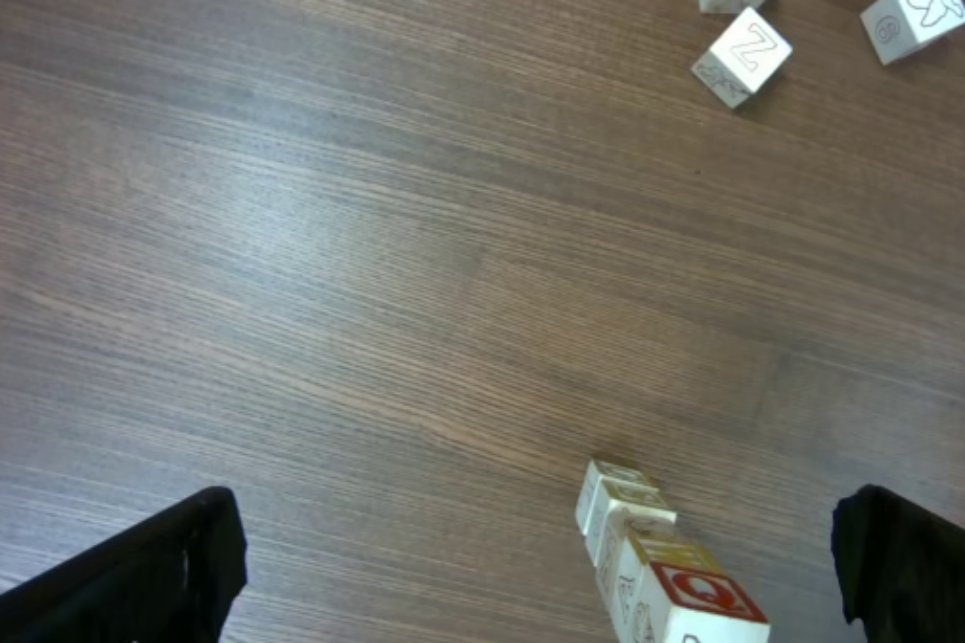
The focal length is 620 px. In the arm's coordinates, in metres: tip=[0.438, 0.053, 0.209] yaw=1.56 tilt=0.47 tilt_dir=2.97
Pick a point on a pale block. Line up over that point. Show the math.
Pale block: at (600, 469)
Going straight down, the gripper lands at: (512, 371)
Offset right in the image ≈ 0.042 m
Offset up in the image ≈ -0.046 m
Image right, in the arm's axes = (cos(yaw), sin(yaw)) = (cos(1.56), sin(1.56)) = (0.011, 1.000)
Image up, in the arm's axes = (-sin(yaw), cos(yaw)) = (-1.000, 0.011)
Move = offset right * image right + offset up * image up = 0.042 * (0.011, 1.000) + (-0.046) * (-1.000, 0.011) = (0.046, 0.041) m
Target = tip + move = (0.438, 0.053) + (0.046, 0.041) = (0.484, 0.094) m
Length of the move = sqrt(0.046^2 + 0.041^2) = 0.062 m
Lined up before the move (within 0.02 m)? 0.062 >= 0.02, so no
